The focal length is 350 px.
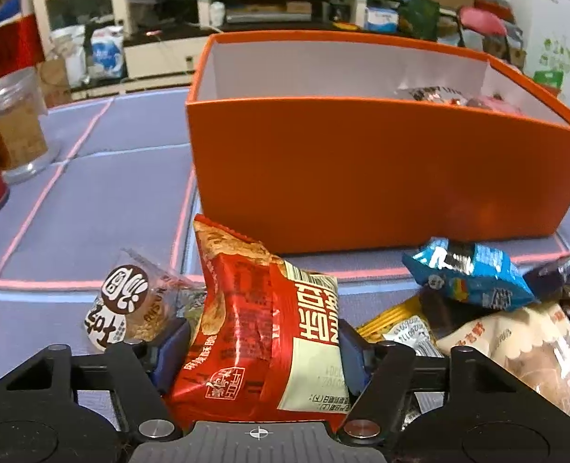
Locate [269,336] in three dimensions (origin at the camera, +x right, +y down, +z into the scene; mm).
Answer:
(-5, 35, 115)

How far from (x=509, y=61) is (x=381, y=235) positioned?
1605 millimetres

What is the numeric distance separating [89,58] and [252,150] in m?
1.60

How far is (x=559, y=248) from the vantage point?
0.23 metres

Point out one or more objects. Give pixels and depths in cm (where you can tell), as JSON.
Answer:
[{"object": "blue packet", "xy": [467, 275], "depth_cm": 14.8}, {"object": "orange box", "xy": [373, 177], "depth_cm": 17.9}, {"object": "round-labelled pastry", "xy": [130, 303], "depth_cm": 14.7}, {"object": "clear jar", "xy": [18, 126]}]

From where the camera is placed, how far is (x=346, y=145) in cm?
16.4

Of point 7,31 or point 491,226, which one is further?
point 7,31

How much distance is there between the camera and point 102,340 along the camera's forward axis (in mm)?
142

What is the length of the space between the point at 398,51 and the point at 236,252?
0.27 metres

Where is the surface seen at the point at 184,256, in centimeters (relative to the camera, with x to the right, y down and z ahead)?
(-6.4, 1.5, 21.5)

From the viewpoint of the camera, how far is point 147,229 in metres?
0.23

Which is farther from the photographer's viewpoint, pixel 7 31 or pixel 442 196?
pixel 7 31

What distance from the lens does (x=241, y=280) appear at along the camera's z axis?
126mm

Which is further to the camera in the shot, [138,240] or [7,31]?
[7,31]

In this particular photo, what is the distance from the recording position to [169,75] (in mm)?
1336

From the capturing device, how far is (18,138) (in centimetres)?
25.9

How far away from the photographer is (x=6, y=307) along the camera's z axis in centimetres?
17.5

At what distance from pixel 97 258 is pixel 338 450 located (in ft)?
0.69
